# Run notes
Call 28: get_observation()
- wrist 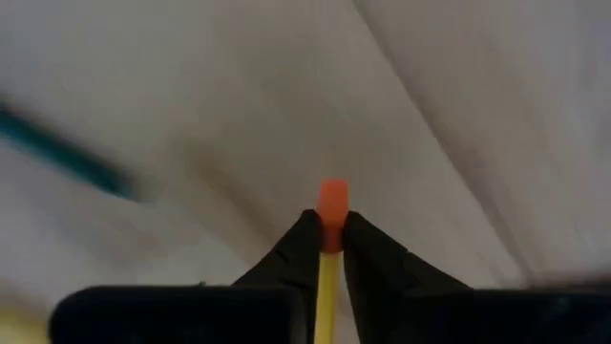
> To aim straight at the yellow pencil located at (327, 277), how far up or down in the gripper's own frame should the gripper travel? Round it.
Down: 1 cm.
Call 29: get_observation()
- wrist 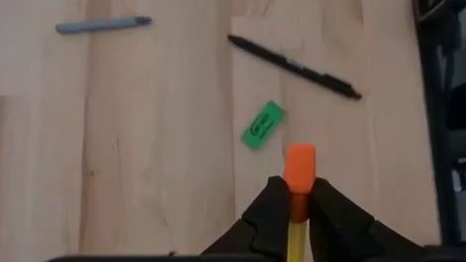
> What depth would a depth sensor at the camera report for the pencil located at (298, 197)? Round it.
10 cm.
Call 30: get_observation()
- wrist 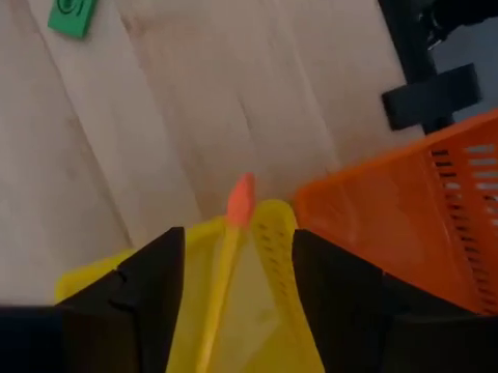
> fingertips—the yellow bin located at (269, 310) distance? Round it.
12 cm.
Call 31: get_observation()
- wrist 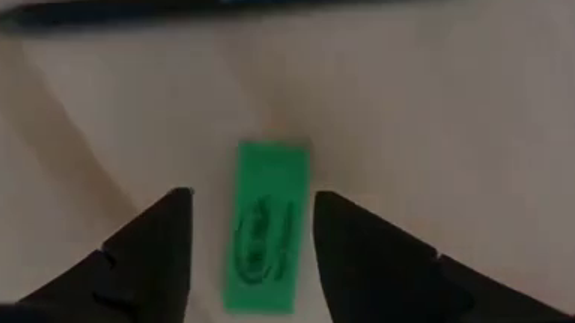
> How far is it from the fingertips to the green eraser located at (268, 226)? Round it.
3 cm.
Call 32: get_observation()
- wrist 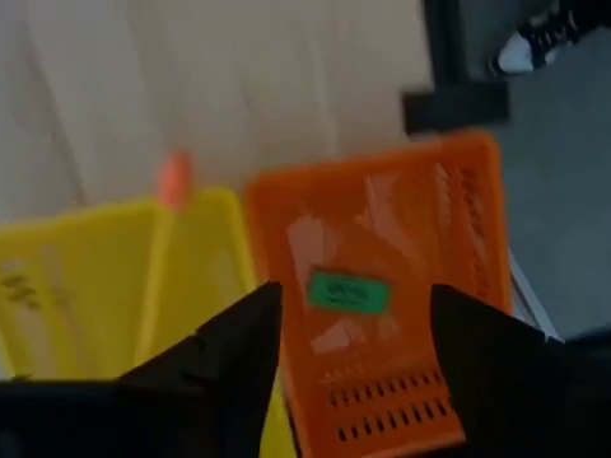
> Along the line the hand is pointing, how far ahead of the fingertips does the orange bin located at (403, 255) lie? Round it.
13 cm.
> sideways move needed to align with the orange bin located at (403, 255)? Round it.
Right: 4 cm.
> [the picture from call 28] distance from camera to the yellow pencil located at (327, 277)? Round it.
10 cm.
